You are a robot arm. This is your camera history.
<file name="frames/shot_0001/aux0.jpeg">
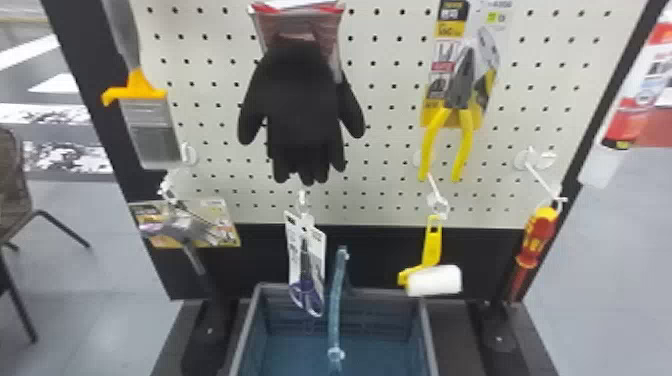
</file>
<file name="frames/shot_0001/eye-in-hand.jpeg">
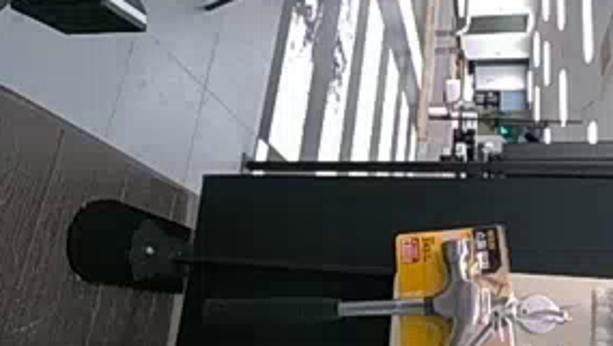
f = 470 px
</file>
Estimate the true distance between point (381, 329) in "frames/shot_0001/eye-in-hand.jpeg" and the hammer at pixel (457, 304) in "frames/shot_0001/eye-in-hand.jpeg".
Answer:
6.5 inches
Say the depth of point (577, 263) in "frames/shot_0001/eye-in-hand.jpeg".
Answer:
17.6 inches
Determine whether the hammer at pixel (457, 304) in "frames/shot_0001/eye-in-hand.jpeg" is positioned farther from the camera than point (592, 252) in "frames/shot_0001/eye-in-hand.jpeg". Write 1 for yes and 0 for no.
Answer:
0
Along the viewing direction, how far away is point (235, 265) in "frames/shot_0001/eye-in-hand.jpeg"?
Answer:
21.5 inches
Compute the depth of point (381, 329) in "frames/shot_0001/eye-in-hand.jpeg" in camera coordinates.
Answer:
19.1 inches
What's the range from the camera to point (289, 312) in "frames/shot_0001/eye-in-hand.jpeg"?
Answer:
14.6 inches
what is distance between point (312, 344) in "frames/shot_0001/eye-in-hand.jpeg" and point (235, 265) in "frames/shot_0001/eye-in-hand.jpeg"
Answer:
5.0 inches
